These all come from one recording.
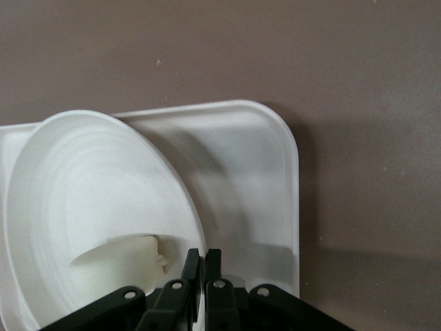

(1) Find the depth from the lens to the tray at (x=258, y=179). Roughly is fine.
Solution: ~6 inches
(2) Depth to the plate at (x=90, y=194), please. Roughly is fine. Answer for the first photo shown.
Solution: ~9 inches
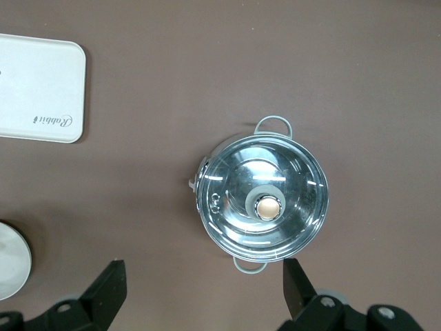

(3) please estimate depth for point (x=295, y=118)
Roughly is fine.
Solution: ~24 inches
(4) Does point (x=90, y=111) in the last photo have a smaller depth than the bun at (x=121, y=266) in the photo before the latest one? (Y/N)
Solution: N
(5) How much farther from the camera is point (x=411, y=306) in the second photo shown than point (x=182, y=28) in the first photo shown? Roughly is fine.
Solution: 19 inches
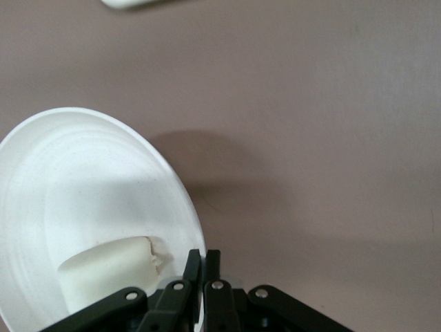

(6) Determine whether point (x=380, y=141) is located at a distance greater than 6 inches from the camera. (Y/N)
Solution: Y
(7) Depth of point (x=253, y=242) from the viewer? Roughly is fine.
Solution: ~10 inches
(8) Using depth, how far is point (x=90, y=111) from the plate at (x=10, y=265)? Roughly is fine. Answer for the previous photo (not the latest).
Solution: ~17 inches
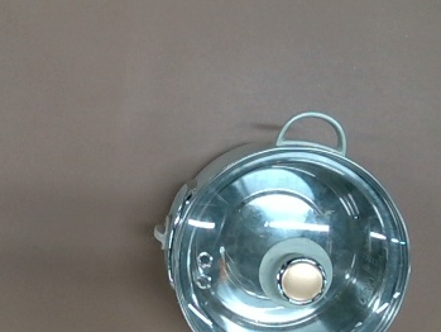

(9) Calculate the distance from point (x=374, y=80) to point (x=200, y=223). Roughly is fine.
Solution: ~12 inches
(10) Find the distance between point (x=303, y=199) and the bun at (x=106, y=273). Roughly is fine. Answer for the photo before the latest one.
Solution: ~6 inches
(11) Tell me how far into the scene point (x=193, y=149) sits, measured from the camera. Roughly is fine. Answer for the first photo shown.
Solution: ~7 inches
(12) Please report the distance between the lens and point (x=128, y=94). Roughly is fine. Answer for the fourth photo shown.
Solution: ~24 inches
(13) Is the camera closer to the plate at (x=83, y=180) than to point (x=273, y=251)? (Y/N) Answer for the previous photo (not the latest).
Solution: Y
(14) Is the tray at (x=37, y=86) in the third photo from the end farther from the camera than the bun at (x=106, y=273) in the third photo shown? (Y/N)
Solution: Y
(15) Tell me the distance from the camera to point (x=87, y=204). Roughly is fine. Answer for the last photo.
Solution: ~24 inches
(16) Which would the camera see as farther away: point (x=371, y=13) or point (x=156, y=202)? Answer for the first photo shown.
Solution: point (x=156, y=202)
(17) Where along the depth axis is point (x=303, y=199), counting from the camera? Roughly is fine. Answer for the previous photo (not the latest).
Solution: ~9 inches
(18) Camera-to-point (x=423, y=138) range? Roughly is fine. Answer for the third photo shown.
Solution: ~8 inches
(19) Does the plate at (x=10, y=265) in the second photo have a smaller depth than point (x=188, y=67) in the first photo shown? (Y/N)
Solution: N
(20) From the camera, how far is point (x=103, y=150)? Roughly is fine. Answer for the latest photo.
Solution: ~24 inches
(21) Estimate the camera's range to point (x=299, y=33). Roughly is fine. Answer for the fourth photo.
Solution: ~24 inches
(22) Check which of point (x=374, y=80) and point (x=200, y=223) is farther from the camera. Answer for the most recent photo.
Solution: point (x=374, y=80)
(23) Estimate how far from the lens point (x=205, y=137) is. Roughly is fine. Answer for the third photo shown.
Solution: ~10 inches
